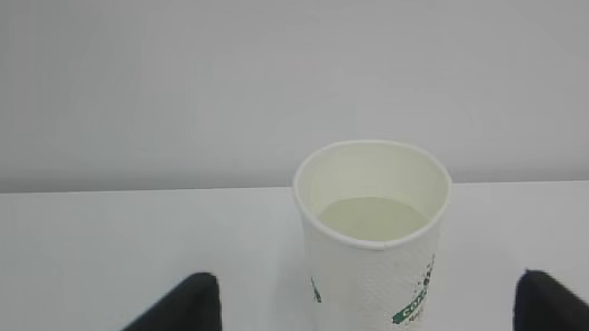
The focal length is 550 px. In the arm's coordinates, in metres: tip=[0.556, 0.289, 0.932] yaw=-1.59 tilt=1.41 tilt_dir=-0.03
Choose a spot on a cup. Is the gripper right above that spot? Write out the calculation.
Cup: at (375, 252)
Where the gripper would land: below the image
Offset right in the image ~ 0.008 m
Offset up in the image ~ 0.099 m
Image right, in the arm's axes = (cos(yaw), sin(yaw)) = (cos(-1.59), sin(-1.59)) = (-0.019, -1.000)
Image up, in the arm's axes = (-sin(yaw), cos(yaw)) = (1.000, -0.019)
Move = offset right * image right + offset up * image up = 0.008 * (-0.019, -1.000) + 0.099 * (1.000, -0.019) = (0.099, -0.010) m
Goal = tip + move = (0.556, 0.289) + (0.099, -0.010) = (0.655, 0.279) m
Distance to move = sqrt(0.099**2 + (-0.010)**2) = 0.100 m
Lined up (within 0.02 m)? 0.100 >= 0.02, so no
